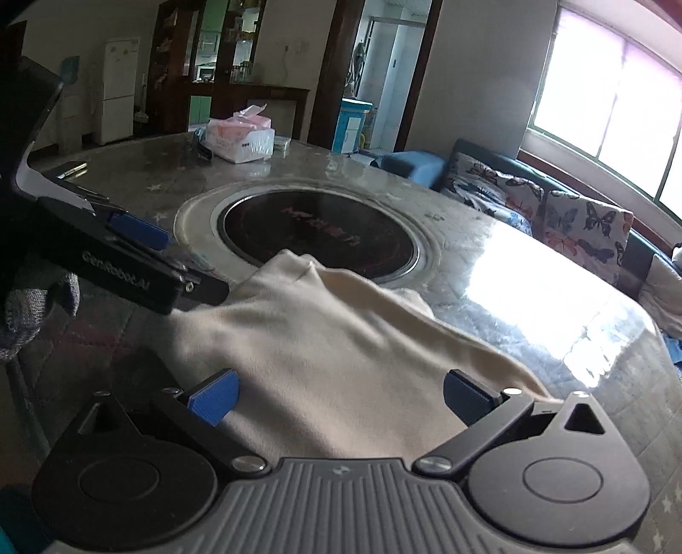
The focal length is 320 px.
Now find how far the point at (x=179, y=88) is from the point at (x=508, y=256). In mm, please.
4196 mm.
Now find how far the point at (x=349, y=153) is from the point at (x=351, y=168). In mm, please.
3368 mm.
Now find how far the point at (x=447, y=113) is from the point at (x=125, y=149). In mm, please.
1990 mm.
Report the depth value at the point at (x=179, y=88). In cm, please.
289.8 cm.
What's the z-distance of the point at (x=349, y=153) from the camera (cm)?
362.0 cm.
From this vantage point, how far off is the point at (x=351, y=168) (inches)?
23.9 in.
